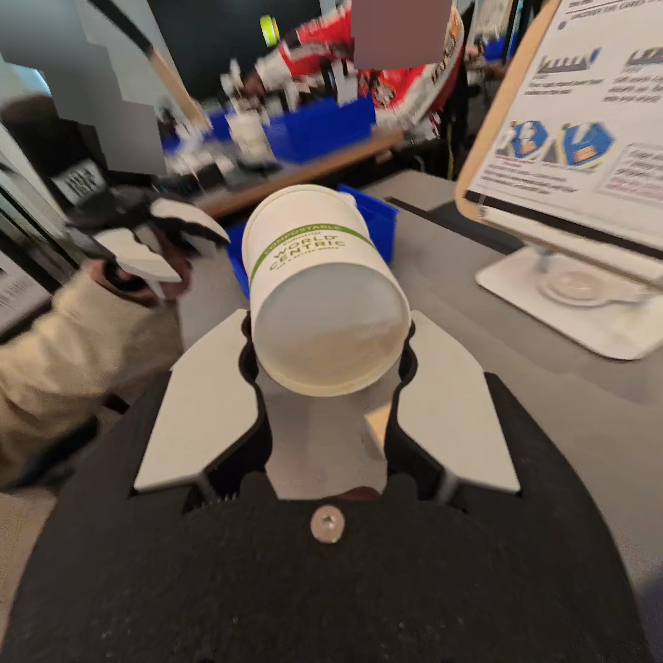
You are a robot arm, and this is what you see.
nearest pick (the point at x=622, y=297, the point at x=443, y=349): The point at x=443, y=349
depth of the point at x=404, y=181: 0.817 m
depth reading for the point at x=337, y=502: 0.053 m
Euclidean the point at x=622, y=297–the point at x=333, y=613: 0.522 m
